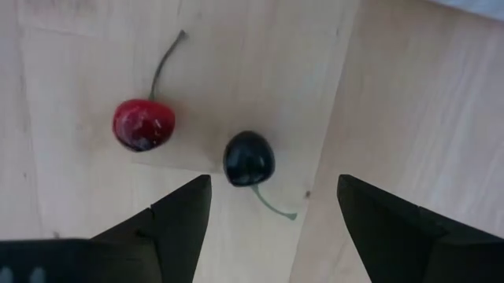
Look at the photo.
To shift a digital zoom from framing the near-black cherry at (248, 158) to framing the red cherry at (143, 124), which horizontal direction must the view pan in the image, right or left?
left
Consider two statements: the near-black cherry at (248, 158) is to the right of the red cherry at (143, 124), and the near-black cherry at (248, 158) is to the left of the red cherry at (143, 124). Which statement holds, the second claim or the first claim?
the first claim
